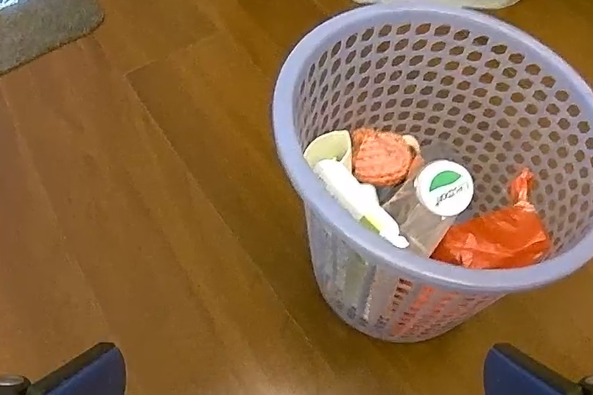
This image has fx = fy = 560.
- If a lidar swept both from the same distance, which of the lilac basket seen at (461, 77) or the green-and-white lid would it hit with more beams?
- The lilac basket
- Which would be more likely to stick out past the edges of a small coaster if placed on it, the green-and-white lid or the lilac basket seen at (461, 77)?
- The lilac basket
